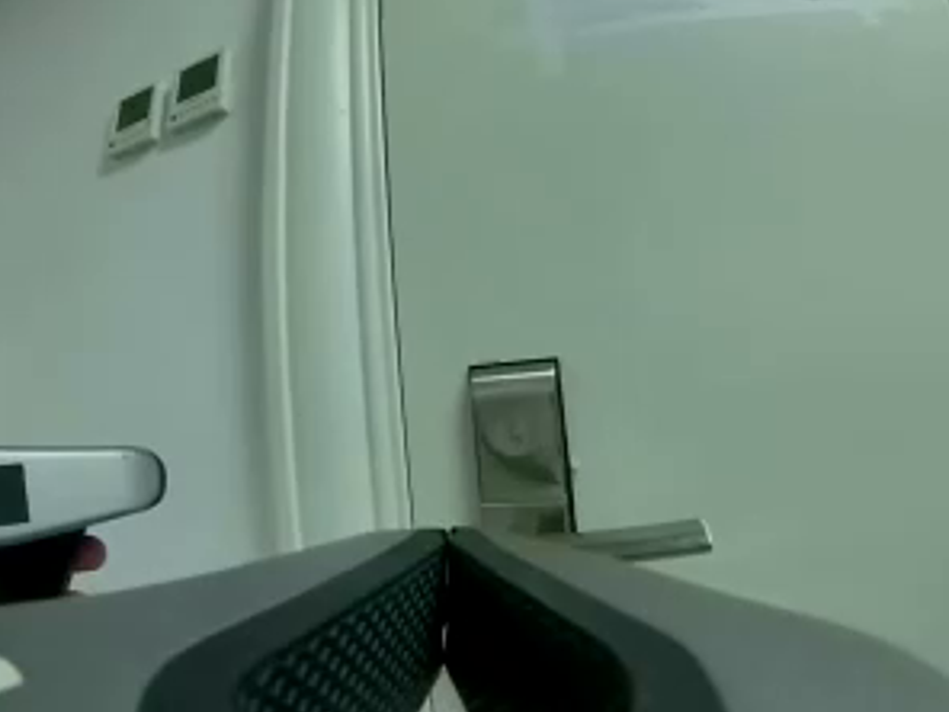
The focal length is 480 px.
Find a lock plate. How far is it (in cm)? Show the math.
Location: (520, 440)
Edges: (471, 452), (564, 446)
Apparent span = √((564 - 471)² + (452 - 446)²) = 93 px
Actual span ≈ 6.9 cm
Depth = focal length × actual span / apparent span = 480 × 6.9 / 93 = 35.6 cm
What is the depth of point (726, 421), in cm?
31.1
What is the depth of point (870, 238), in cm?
29.1
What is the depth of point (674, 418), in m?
0.32
